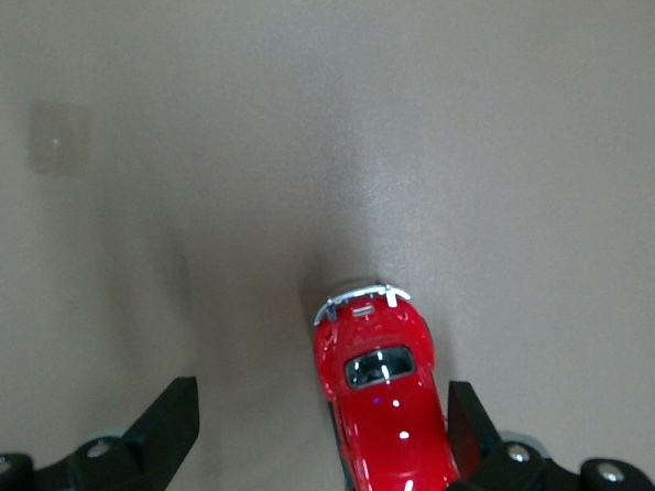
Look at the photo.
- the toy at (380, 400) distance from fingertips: 0.027 m
